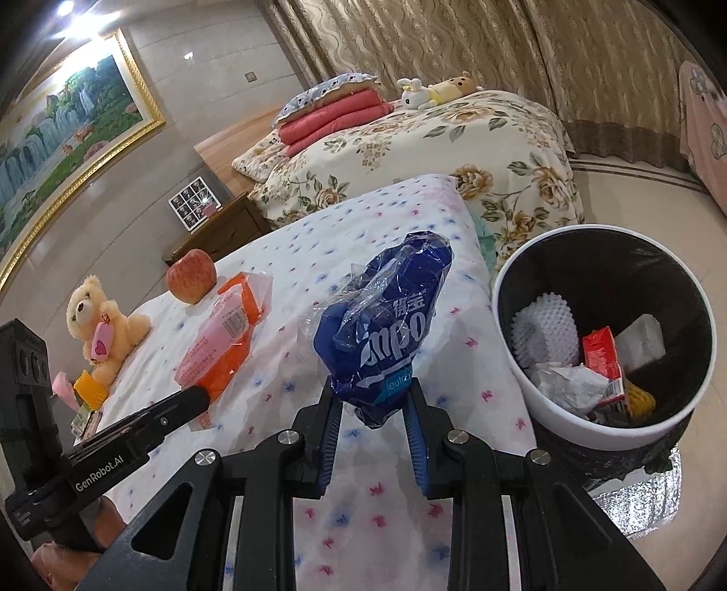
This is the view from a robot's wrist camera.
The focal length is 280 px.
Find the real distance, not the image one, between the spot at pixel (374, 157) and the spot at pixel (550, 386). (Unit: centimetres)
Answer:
94.4 cm.
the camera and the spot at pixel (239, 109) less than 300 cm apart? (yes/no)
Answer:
Yes.
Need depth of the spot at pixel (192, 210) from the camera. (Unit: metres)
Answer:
1.254 m.
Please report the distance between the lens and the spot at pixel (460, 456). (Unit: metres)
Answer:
0.069 m.
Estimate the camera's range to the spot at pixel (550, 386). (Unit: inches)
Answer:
6.6 in.
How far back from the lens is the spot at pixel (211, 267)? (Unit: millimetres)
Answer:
404 mm.
